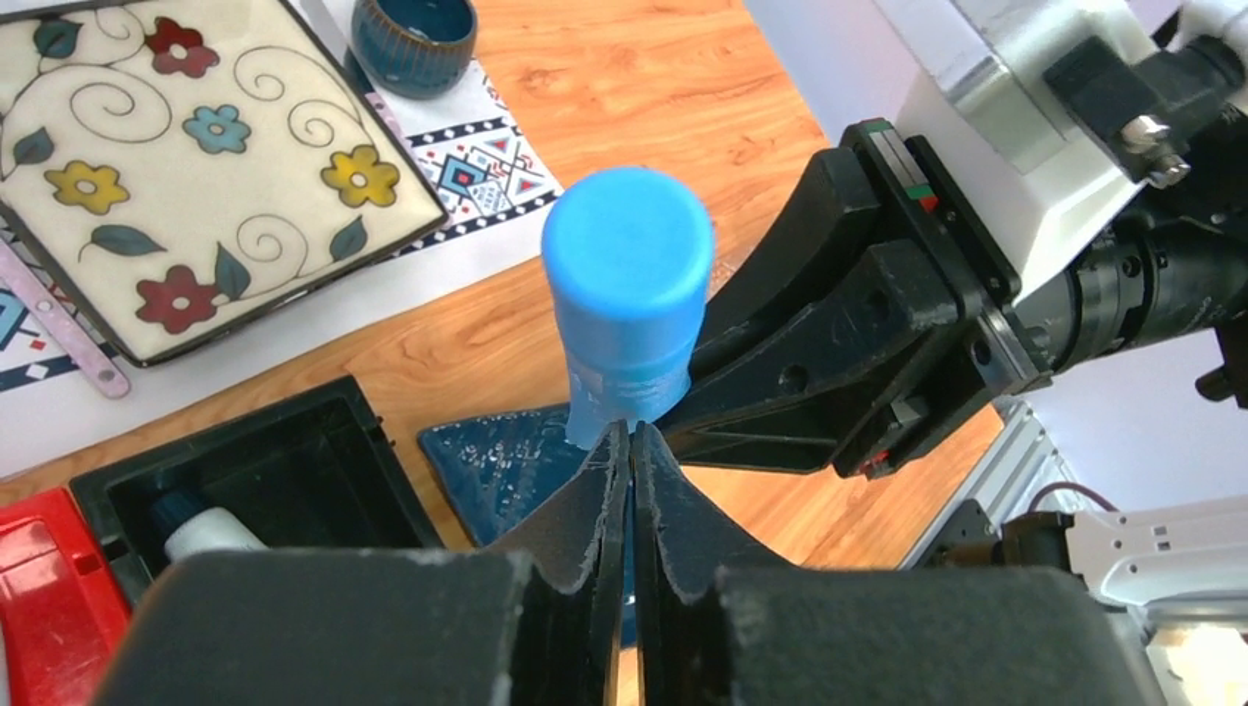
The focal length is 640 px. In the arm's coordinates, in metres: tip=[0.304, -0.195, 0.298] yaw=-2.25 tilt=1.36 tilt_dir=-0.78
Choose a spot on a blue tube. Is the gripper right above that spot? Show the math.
Blue tube: at (630, 234)
Going straight down, the gripper lands at: (629, 433)
Gap right in the picture ≈ -0.027 m
Gap up in the picture ≈ 0.013 m
Picture right, in the arm's axes = (cos(yaw), sin(yaw)) = (cos(-2.25), sin(-2.25)) = (-0.628, -0.778)
Picture up, in the arm's axes = (-sin(yaw), cos(yaw)) = (0.778, -0.628)
Move = gap right × picture right + gap up × picture up = -0.027 × (-0.628, -0.778) + 0.013 × (0.778, -0.628) = (0.027, 0.013) m
Goal = tip + move = (0.304, -0.195) + (0.027, 0.013) = (0.331, -0.182) m
Length of the move = √(0.027² + 0.013²) = 0.030 m
Lined up (within 0.02 m)? 0.030 ≥ 0.02, so no
